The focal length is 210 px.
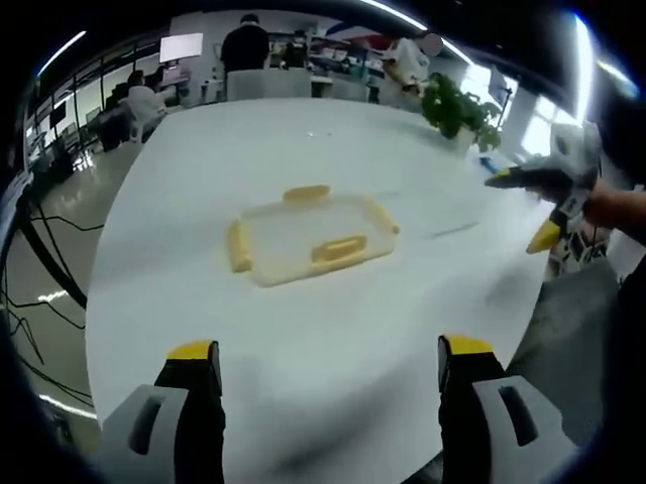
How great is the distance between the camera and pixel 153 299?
156mm

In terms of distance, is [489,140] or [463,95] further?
[489,140]

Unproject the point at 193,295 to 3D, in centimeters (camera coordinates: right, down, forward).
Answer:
(-13.3, 5.3, 17.3)

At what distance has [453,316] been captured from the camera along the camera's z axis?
0.666 feet

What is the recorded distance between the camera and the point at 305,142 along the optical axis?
45.1 cm

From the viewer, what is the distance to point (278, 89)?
2.698ft

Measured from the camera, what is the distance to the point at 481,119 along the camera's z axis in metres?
0.564

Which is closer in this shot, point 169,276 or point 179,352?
point 179,352

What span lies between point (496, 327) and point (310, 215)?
0.951 feet

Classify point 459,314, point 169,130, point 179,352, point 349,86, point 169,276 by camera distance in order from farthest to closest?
1. point 349,86
2. point 169,130
3. point 459,314
4. point 169,276
5. point 179,352

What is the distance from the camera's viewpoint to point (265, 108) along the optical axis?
0.670 meters

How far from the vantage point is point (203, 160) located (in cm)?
34.6

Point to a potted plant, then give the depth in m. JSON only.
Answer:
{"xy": [459, 111], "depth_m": 0.566}

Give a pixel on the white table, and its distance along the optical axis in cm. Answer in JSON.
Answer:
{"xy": [202, 151], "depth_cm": 37.5}

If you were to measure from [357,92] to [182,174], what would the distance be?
2781mm

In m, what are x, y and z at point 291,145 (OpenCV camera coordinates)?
(-0.084, -0.210, 0.430)

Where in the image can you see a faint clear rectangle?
(444, 217)

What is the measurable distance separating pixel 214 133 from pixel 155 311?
48.3cm

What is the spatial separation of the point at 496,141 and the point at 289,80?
994 millimetres

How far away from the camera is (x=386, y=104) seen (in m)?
1.315

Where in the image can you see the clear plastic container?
(303, 237)
